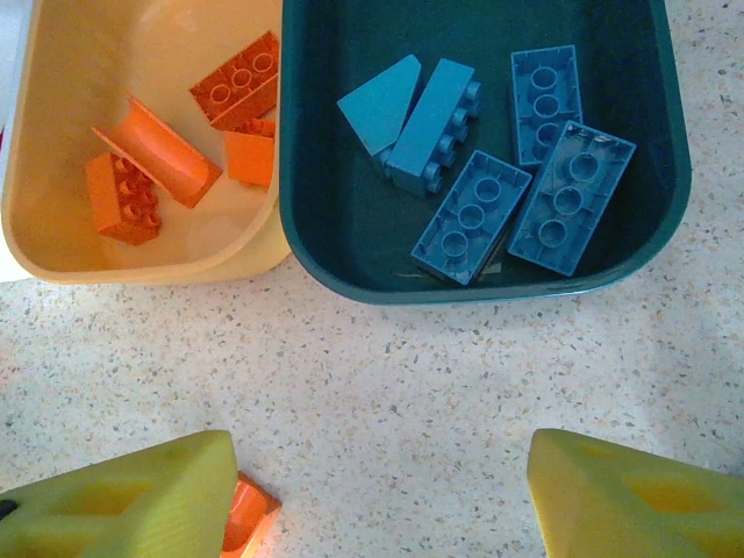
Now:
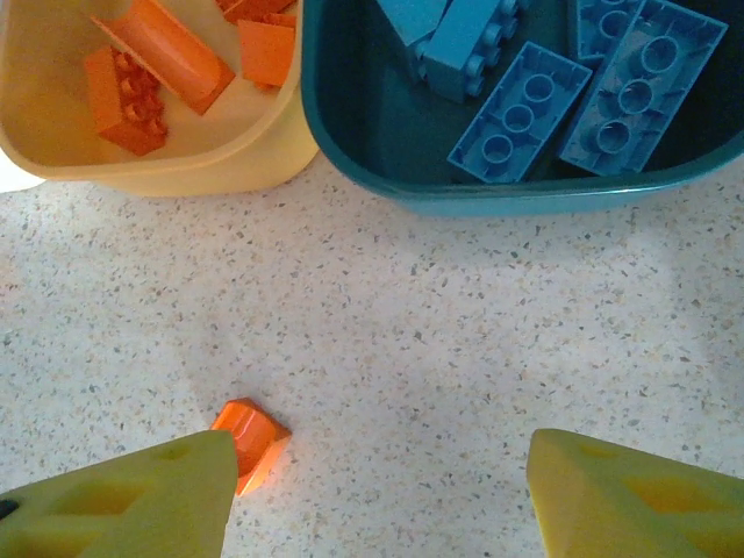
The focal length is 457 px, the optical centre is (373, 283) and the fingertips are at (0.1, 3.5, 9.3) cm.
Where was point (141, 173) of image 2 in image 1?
[143, 277]
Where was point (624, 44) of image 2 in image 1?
[556, 155]
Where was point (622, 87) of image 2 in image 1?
[556, 192]
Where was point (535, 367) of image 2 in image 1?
[499, 435]
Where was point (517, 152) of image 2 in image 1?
[473, 244]
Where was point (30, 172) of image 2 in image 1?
[38, 277]
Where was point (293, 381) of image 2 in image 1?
[281, 454]
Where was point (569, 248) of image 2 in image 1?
[524, 325]
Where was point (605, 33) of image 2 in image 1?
[541, 142]
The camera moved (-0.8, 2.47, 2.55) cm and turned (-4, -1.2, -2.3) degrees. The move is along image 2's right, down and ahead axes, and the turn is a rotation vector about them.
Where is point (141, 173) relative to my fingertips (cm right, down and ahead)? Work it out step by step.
Match in image 1: (143, 277)
Lens distortion: small
Without the rotation = (143, 277) rotated by (4, 1.2, 2.3) degrees = (155, 236)
Disparity in y = 236 − 173 = 63 px
Pixels from centre = 236 − 283 = -47 px
Depth = (focal length × move down − pixels from centre × move ahead) ÷ disparity = (457 × 2.47 − (-47) × 2.55) ÷ 63 = (1128.79 − (-119.85)) ÷ 63 = 1248.64 ÷ 63 = 19.8 cm
Right of the camera ≈ -10.2 cm
Down from the camera ≈ -4.8 cm
From the fingertips = (right, down, depth) − fingertips = (-10.2, -4.8, 19.8) − (0.1, 3.5, 9.3) = (-10.3, -8.3, 10.5) cm
Would the fingertips close on that exact spot? no
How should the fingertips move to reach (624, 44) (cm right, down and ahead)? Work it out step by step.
Match in image 1: (556, 155)
Lens distortion: small
Without the rotation = (556, 155) rotated by (4, 1.2, 2.3) degrees = (577, 126)
Disparity in y = 126 − 44 = 82 px
Pixels from centre = 126 − 283 = -157 px
Depth = (focal length × move down − pixels from centre × move ahead) ÷ disparity = (457 × 2.47 − (-157) × 2.55) ÷ 82 = (1128.79 − (-400.35)) ÷ 82 = 1529.14 ÷ 82 = 18.6 cm
Right of the camera ≈ 10.3 cm
Down from the camera ≈ -9.8 cm
From the fingertips = (right, down, depth) − fingertips = (10.3, -9.8, 18.6) − (0.1, 3.5, 9.3) = (10.2, -13.3, 9.3) cm
Would the fingertips close on that exact spot? no
